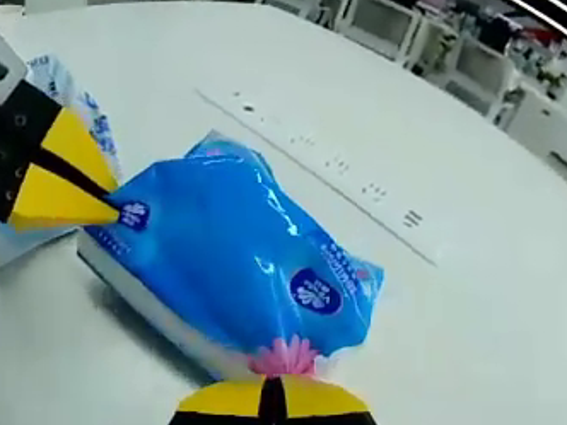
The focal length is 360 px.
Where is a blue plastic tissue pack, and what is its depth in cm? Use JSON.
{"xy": [234, 248], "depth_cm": 13.8}
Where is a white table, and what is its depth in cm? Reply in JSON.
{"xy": [508, 364], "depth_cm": 20.4}
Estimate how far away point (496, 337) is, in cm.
22.1
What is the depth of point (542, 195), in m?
0.469
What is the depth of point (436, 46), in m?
2.197
